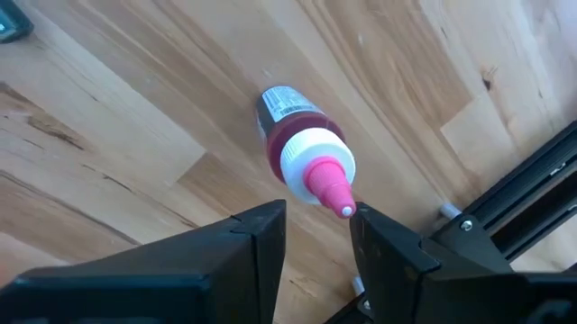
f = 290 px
side shift to align with the small red-capped dropper bottle ... 0.2 in left
wrist image vertical delta from the gripper axis to the small red-capped dropper bottle ... 0.9 in up
vertical aim offset for the pink pointed cap at column 325, row 181, gripper frame ... 0.6 in up
